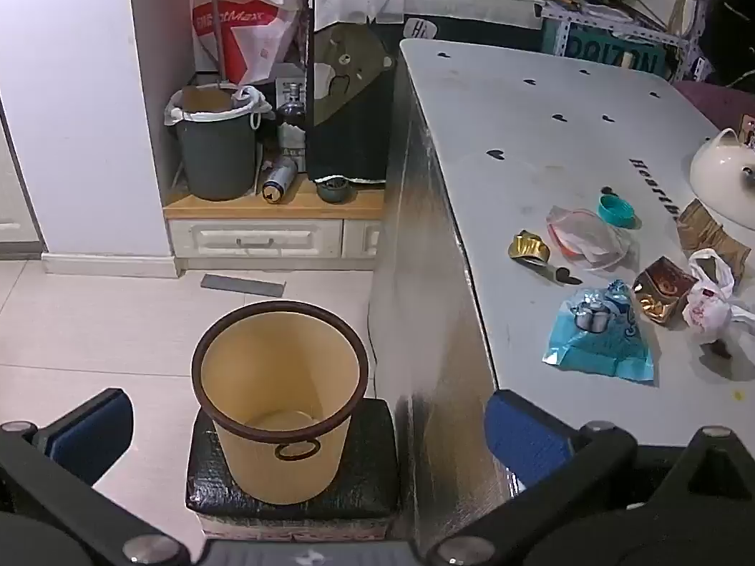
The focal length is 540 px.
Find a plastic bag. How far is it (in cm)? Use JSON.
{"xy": [594, 336], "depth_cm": 41.0}
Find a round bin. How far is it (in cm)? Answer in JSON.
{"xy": [280, 372], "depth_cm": 90.7}
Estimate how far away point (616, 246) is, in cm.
51.7
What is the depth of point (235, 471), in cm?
78.0
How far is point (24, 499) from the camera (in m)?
0.072
